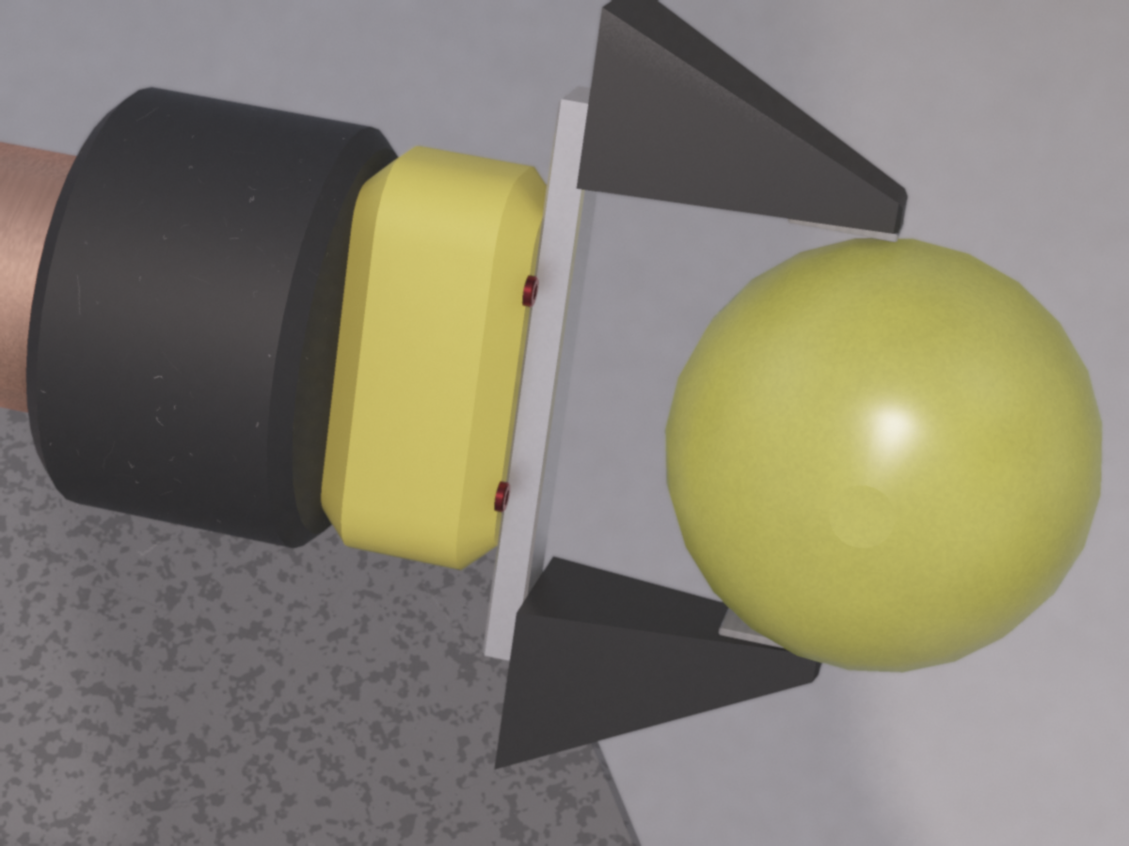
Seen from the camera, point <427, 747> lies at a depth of 55.4 cm.
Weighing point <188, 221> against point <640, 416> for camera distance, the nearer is point <188, 221>.
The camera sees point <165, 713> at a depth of 55.7 cm.
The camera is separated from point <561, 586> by 43.7 cm.
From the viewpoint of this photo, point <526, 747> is 43.0 cm away.
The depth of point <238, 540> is 58.1 cm.
